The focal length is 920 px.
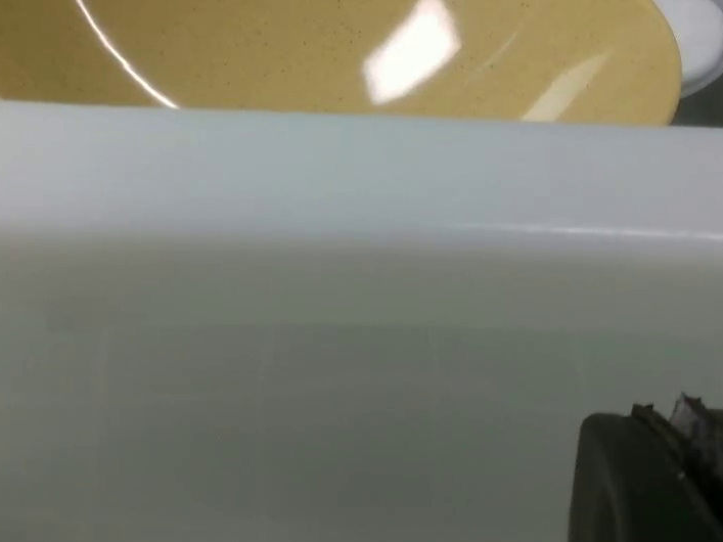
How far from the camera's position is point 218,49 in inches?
13.52

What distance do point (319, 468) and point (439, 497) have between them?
0.030 metres

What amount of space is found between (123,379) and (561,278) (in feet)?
0.276

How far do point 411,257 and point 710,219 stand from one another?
43mm

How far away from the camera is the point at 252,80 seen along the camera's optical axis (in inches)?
13.58

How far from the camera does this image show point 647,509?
0.308 feet

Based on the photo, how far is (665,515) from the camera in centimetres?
9.2

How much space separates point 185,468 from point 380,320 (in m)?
0.085

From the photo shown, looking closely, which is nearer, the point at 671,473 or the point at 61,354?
the point at 671,473

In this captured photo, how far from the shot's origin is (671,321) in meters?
0.134

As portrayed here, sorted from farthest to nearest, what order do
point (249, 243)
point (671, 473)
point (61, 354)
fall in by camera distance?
1. point (61, 354)
2. point (249, 243)
3. point (671, 473)

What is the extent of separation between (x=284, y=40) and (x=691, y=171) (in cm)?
23.5

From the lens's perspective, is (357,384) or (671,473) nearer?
(671,473)

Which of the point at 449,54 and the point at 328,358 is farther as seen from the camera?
the point at 449,54

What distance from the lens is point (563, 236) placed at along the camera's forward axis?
128mm

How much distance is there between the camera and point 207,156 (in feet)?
0.432

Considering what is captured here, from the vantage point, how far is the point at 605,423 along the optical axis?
113mm

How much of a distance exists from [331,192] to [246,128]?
0.76 inches

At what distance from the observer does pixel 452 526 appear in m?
0.223

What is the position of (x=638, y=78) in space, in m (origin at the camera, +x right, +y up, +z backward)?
(0.080, 0.056, -0.272)

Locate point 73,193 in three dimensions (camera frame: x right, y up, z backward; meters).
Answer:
(-0.039, 0.011, -0.124)

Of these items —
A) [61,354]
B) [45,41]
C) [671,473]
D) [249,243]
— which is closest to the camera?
[671,473]

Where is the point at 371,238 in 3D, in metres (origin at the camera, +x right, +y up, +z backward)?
(0.001, 0.004, -0.125)
